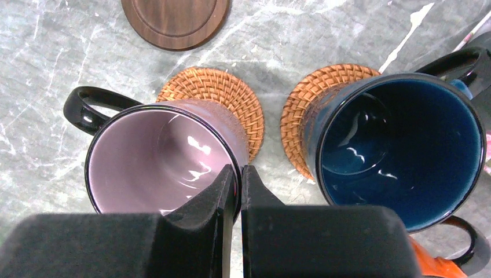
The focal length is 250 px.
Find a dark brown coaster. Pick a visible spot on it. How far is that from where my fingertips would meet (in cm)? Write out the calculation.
Where the fingertips would meet: at (240, 169), depth: about 14.9 cm
Dark brown coaster: at (176, 24), depth: about 20.5 cm
Ahead = object depth - fingertip depth = 20.5 - 14.9 = 5.6 cm
Right of the fingertips: about -5.5 cm
Down from the fingertips: about -11.2 cm
Straight-line distance = sqrt(ahead^2 + right^2 + down^2) = sqrt(5.6^2 + (-5.5)^2 + (-11.2)^2) = 13.7 cm
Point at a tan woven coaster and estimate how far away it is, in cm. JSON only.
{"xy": [198, 83], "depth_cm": 21.6}
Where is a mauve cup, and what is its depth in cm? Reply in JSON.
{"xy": [164, 146], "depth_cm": 19.4}
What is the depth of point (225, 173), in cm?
12.2
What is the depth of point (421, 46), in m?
0.206
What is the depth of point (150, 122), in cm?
17.5
